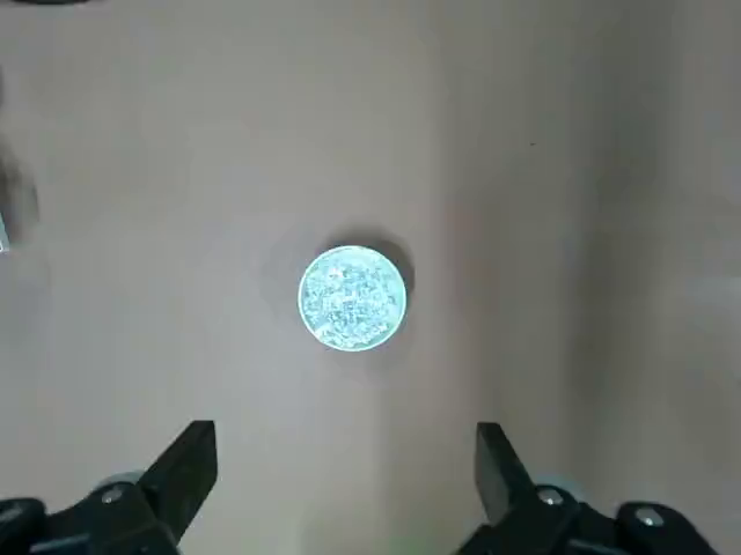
approach-axis distance from fingertips to the dish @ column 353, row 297 (cm): 43
